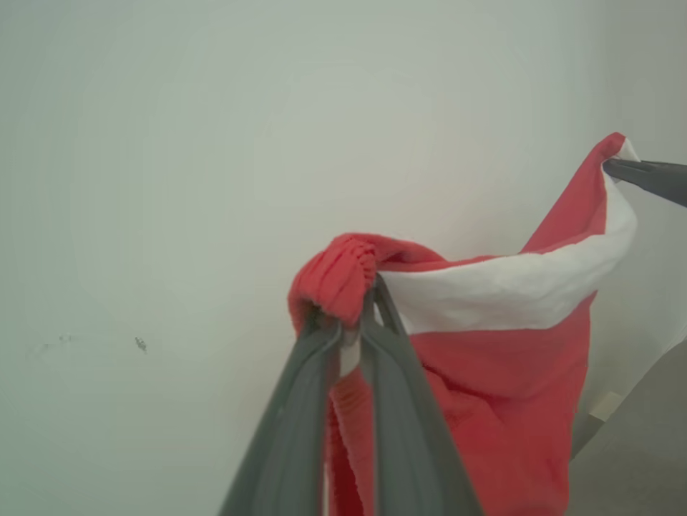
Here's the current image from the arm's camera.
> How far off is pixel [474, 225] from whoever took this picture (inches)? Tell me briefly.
Seen from the camera, pixel [474, 225] lies at a depth of 12.8 in.
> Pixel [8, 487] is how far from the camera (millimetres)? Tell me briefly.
Seen from the camera, pixel [8, 487] lies at a depth of 168 mm.
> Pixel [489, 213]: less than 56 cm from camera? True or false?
true
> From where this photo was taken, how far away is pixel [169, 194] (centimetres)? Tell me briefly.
From where the picture was taken, pixel [169, 194] is about 19.1 cm away.
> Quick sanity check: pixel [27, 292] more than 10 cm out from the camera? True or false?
true
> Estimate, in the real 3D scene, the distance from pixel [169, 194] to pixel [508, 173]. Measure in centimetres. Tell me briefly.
The vector from pixel [169, 194] to pixel [508, 173] has a length of 30.0 cm.
